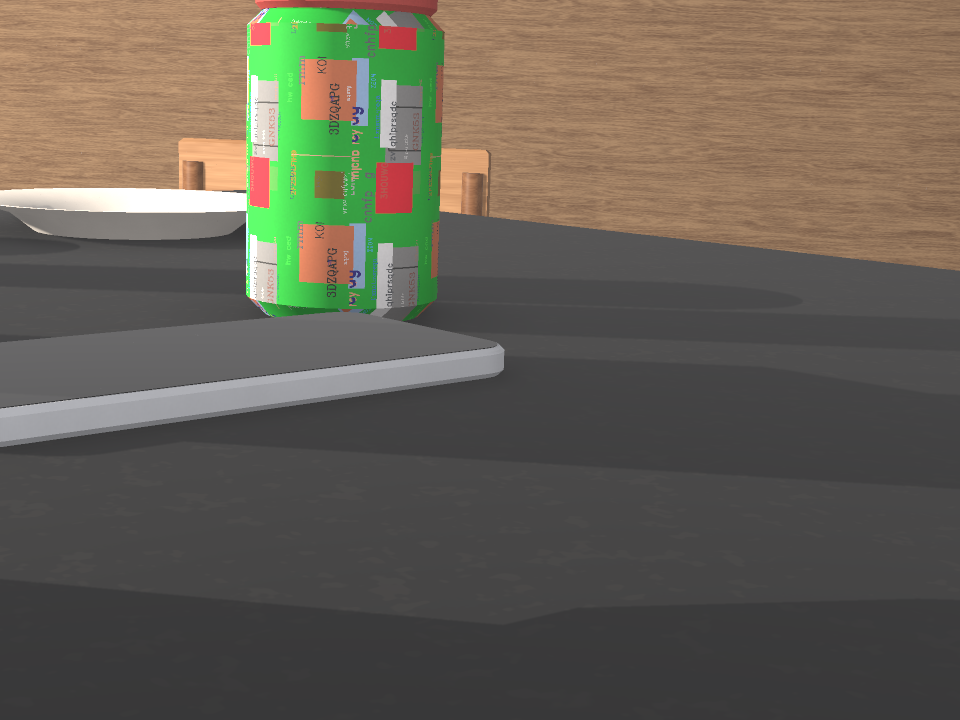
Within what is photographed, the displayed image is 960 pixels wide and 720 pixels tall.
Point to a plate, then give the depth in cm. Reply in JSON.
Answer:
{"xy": [127, 221], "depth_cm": 68.5}

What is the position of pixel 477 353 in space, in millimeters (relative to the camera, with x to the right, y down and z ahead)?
(-1, -2, 377)

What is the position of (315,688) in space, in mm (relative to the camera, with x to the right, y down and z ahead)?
(-21, 41, 178)

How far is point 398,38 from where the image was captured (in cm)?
44.7

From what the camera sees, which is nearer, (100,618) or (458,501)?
(100,618)

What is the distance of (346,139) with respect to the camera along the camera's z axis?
447mm

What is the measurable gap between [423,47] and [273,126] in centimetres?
5.4

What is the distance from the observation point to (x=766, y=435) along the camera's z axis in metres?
0.326

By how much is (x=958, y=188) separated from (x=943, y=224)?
2.79 inches

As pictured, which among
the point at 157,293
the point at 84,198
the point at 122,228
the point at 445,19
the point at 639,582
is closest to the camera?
the point at 639,582

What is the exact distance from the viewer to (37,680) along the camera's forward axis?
178 millimetres

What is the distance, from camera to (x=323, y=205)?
0.450 m

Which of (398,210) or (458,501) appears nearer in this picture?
(458,501)

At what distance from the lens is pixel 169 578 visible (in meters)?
0.217

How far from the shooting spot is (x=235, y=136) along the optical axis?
9.327ft

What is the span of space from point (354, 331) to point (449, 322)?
0.080m

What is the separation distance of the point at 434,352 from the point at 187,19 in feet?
8.533

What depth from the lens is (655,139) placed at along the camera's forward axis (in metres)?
2.710
